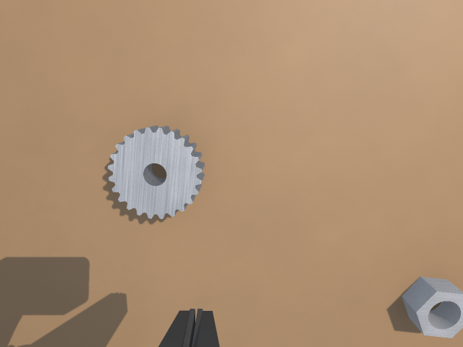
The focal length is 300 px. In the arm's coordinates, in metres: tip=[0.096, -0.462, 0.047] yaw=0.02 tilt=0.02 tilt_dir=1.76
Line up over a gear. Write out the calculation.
Gear: pixel (142, 178)
Spot straight below the gripper: (215, 212)
Offset right in the picture ≈ -0.040 m
Offset up in the picture ≈ 0.027 m
Picture right, in the arm's axes = (cos(yaw), sin(yaw)) = (cos(0.02), sin(0.02)) = (1.000, 0.020)
Picture up, in the arm's axes = (-sin(yaw), cos(yaw)) = (-0.020, 1.000)
Move = offset right · picture right + offset up · picture up = -0.040 · (1.000, 0.020) + 0.027 · (-0.020, 1.000) = (-0.041, 0.026) m
Goal = tip + move = (0.096, -0.462) + (-0.041, 0.026) = (0.055, -0.436) m
Distance to move = √((-0.041)² + 0.026²) = 0.049 m
Already lined up (within 0.02 m)? 0.049 ≥ 0.02, so no
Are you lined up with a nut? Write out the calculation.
Nut: pixel (439, 316)
Spot straight below the gripper: (215, 212)
Offset right in the picture ≈ 0.152 m
Offset up in the picture ≈ -0.070 m
Picture right, in the arm's axes = (cos(yaw), sin(yaw)) = (cos(0.02), sin(0.02)) = (1.000, 0.020)
Picture up, in the arm's axes = (-sin(yaw), cos(yaw)) = (-0.020, 1.000)
Move = offset right · picture right + offset up · picture up = 0.152 · (1.000, 0.020) + (-0.070) · (-0.020, 1.000) = (0.153, -0.067) m
Goal = tip + move = (0.096, -0.462) + (0.153, -0.067) = (0.249, -0.529) m
Distance to move = √(0.153² + (-0.067)²) = 0.167 m
Lined up (within 0.02 m)? 0.167 ≥ 0.02, so no
